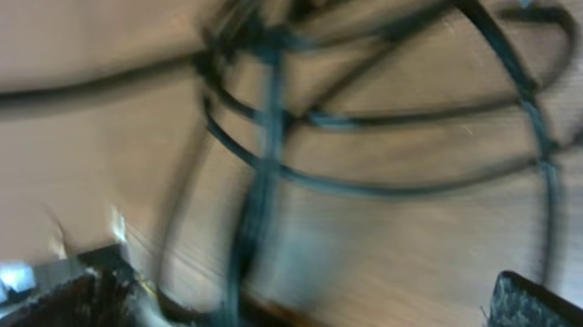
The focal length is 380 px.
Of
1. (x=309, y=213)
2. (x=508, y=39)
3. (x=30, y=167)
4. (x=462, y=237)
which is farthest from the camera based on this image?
(x=30, y=167)

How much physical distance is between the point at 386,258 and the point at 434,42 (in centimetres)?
16.5

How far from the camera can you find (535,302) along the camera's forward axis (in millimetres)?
74

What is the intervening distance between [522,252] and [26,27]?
836mm

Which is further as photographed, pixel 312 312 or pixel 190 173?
pixel 190 173

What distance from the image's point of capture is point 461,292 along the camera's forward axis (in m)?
0.257

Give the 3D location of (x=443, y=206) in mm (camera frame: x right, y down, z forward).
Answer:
(104, 29, 256)

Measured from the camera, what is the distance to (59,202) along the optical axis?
2.471ft

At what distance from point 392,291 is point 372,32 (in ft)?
0.657

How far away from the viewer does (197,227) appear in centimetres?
54.6

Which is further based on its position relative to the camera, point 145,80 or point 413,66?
point 145,80

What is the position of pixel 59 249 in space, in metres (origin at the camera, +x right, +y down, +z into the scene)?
(-0.443, 0.165, 0.760)

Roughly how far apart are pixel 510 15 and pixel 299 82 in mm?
179

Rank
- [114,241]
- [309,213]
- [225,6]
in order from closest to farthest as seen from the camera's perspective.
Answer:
[309,213] → [225,6] → [114,241]

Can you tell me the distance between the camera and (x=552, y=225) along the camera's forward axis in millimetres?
207

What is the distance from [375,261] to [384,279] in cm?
1.5

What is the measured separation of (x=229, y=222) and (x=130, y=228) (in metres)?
0.382

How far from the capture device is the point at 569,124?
0.192m

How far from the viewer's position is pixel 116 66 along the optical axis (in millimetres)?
684

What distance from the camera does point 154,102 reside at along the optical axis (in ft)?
1.911

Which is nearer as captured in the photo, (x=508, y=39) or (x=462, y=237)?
(x=508, y=39)

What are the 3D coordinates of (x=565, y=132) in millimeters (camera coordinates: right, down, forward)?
(146, -17, 194)

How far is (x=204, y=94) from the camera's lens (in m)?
0.469
